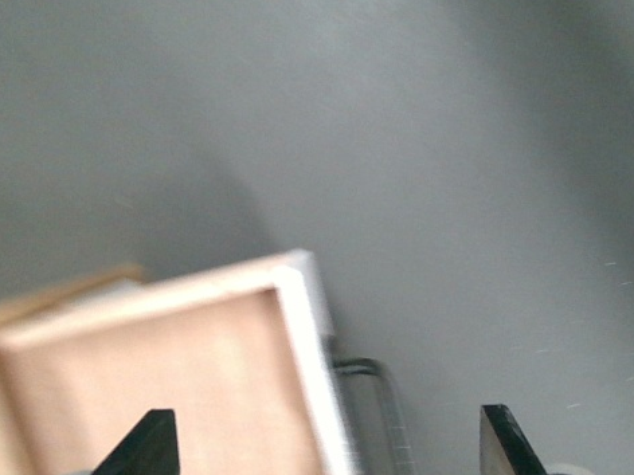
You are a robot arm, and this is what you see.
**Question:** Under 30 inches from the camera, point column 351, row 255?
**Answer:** Yes.

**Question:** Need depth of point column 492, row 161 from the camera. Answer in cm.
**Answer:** 44.3 centimetres.

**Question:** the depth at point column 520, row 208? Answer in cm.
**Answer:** 44.4 centimetres.

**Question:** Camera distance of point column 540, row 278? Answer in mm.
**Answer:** 447 millimetres.

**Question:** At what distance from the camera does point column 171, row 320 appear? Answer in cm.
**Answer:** 37.8 centimetres.

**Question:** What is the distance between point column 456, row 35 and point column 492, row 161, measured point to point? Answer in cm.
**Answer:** 11.2 centimetres.

